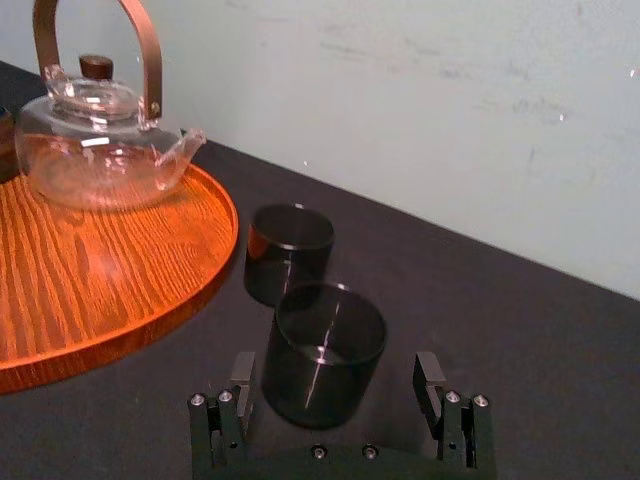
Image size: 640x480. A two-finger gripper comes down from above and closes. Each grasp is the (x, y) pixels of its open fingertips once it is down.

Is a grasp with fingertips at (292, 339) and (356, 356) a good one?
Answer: No

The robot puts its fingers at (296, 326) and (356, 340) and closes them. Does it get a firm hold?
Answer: No

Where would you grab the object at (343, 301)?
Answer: [[255, 329], [392, 372]]

